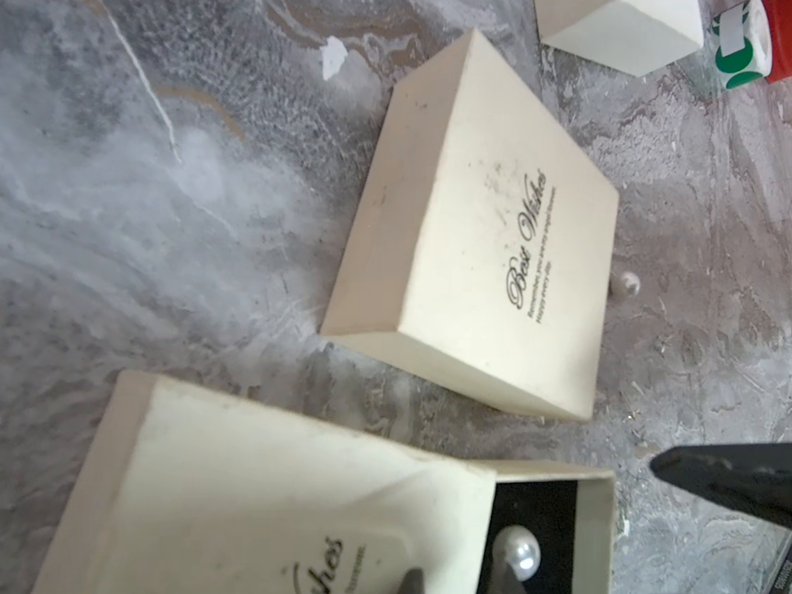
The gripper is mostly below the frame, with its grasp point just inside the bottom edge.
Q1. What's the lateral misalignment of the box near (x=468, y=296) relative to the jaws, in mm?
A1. 2 to the right

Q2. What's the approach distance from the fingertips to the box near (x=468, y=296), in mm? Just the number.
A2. 40

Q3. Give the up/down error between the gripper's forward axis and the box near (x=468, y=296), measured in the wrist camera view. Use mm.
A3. 42 up

